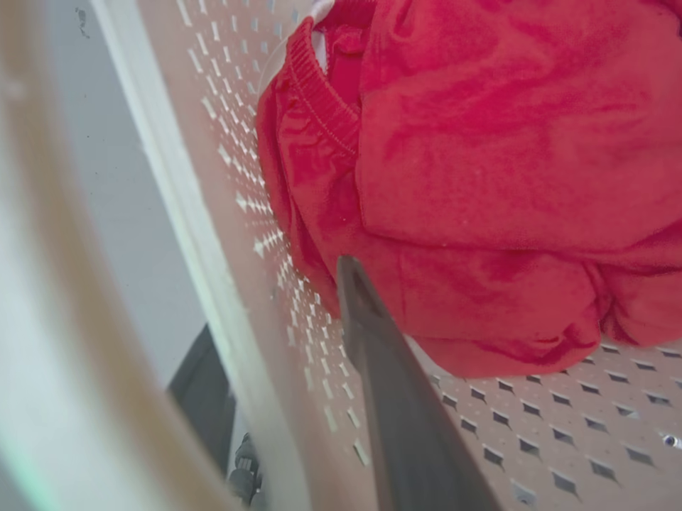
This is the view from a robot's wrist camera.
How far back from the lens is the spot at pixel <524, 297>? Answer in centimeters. 22.0 centimeters
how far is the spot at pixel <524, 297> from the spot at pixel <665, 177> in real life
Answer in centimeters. 9.4 centimeters
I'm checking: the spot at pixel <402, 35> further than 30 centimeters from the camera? No
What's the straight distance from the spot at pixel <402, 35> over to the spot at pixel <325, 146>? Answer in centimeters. 8.0 centimeters
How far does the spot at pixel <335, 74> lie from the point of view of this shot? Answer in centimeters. 23.6 centimeters
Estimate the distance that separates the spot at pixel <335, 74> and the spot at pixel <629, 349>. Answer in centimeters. 25.7 centimeters
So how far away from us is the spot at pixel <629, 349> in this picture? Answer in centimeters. 22.5 centimeters
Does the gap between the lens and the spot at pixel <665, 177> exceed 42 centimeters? No
